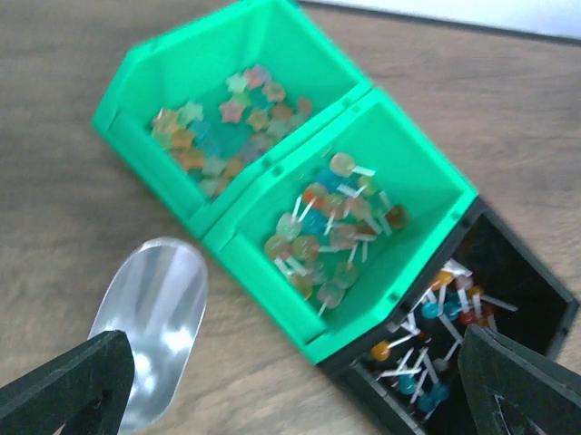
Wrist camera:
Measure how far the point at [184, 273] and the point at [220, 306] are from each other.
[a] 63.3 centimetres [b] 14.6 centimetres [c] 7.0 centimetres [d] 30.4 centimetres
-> c
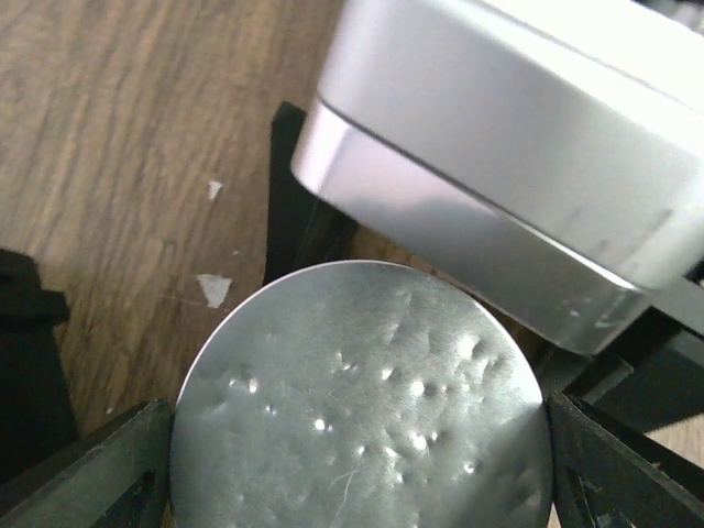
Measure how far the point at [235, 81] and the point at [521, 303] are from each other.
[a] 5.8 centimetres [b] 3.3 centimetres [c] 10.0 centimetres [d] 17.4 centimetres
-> d
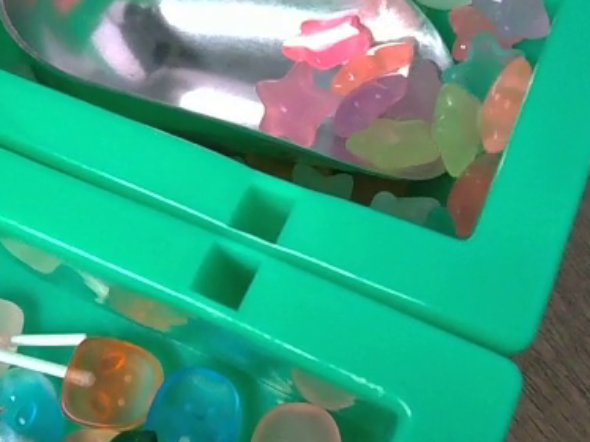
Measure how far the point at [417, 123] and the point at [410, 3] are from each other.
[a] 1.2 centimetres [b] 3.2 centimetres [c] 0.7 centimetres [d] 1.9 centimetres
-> b
